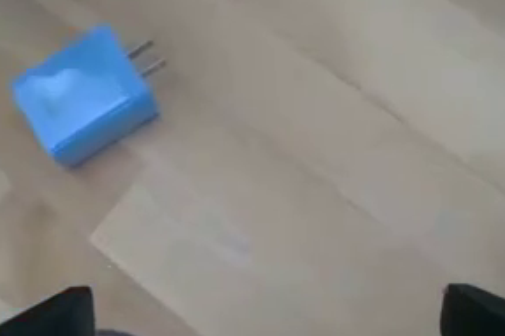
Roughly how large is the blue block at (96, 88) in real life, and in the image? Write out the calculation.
Physical size ≈ 5.4 cm
Opposite edges: (34, 129), (133, 66)
Apparent size = √((133 - 34)² + (129 - 66)²) = 117 px
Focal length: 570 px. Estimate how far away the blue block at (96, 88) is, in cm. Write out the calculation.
Depth = focal length · physical size / apparent size = 570 · 5.4 / 117 = 26.3 cm
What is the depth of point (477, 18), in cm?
28.5
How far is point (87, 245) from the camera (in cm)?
27.6
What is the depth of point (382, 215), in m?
0.269
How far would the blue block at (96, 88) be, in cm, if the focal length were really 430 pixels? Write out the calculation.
Depth = focal length · physical size / apparent size = 430 · 5.4 / 117 = 19.8 cm
